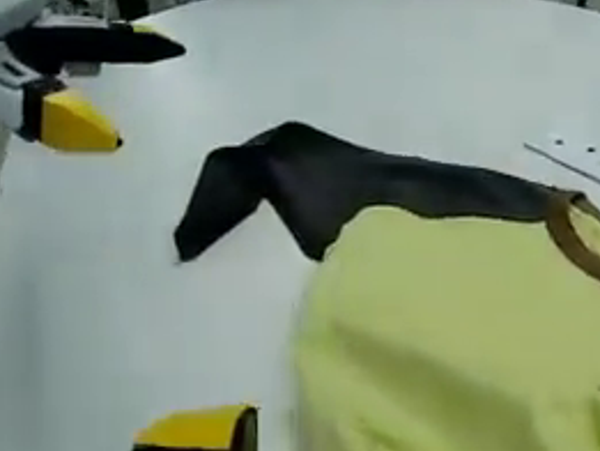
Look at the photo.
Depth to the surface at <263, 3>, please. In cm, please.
133.8 centimetres
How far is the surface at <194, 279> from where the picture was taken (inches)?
14.5 inches
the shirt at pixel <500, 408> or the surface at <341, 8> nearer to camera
The shirt at pixel <500, 408>
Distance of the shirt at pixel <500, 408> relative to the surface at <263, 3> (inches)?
54.4 inches
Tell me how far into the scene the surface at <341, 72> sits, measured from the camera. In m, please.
0.686 metres
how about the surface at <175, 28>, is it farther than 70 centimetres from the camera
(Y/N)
Y
